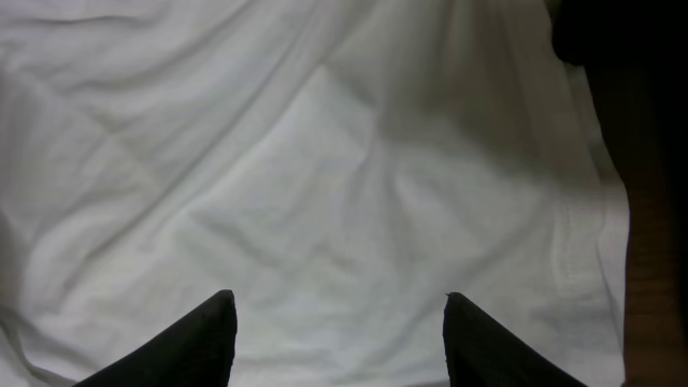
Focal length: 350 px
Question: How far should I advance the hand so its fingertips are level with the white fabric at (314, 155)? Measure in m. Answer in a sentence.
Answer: For the fingertips to be even with the white fabric at (314, 155), the arm must advance 0.127 metres.

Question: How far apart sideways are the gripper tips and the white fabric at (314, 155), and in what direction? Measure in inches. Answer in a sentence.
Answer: Centering the tool tip on the white fabric at (314, 155) calls for a sideways translation of 0.7 inches to the left.

